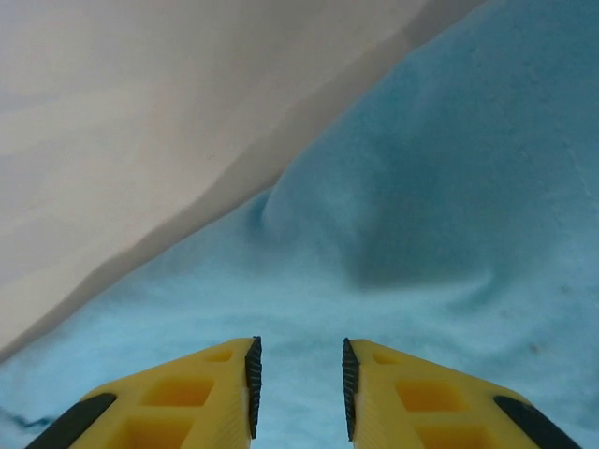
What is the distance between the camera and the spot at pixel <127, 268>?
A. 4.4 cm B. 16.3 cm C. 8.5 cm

B.

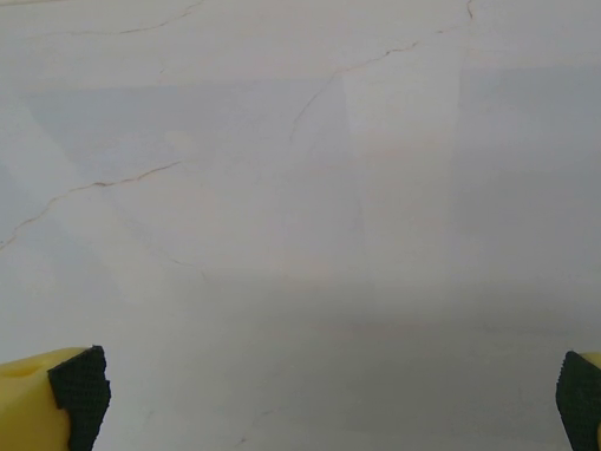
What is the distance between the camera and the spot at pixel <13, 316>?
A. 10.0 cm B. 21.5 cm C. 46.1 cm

B.

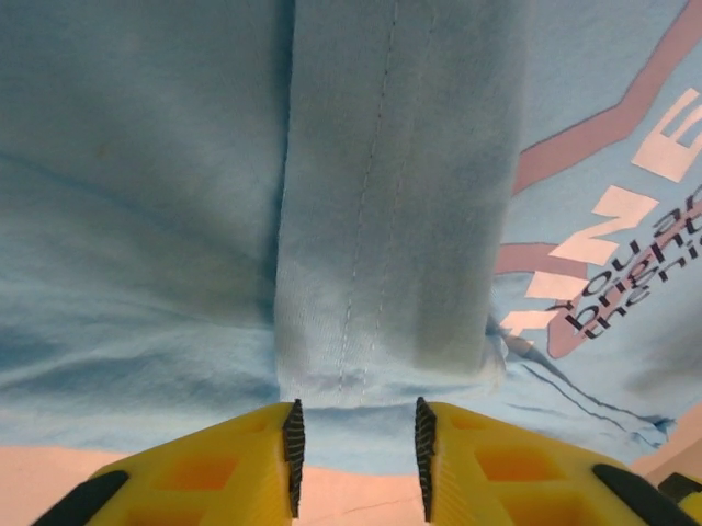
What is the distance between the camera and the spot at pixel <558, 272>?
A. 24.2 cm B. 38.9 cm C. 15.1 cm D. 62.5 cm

C.

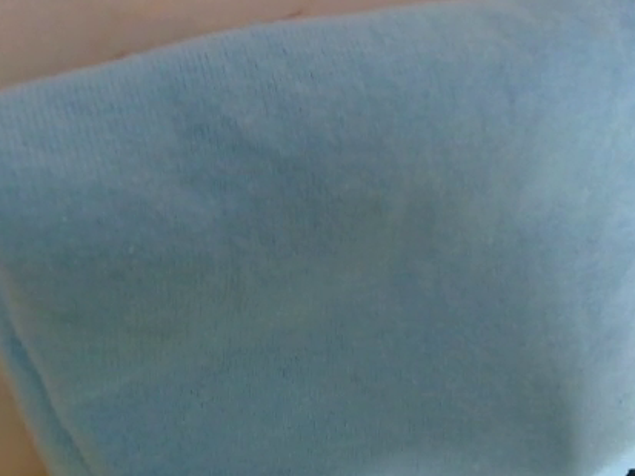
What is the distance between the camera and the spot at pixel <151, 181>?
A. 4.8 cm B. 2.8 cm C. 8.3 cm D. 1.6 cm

C.

